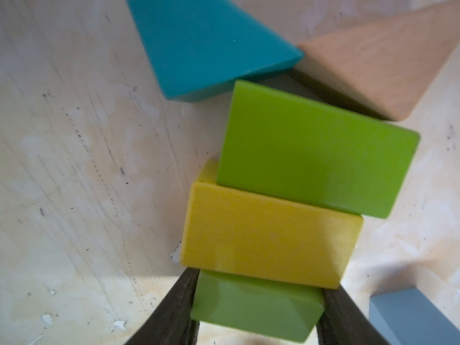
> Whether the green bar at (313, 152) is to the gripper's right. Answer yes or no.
yes
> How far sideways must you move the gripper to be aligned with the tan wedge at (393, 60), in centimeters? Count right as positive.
4.1
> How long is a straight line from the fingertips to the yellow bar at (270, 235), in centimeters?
4.4
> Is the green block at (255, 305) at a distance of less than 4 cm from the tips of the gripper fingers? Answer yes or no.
yes
